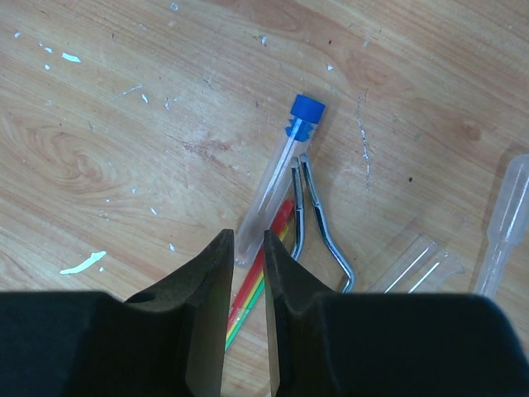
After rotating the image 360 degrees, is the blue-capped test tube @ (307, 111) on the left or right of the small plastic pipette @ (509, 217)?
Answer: left
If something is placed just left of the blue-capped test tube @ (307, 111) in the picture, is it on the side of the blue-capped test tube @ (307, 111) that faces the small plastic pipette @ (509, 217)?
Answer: no
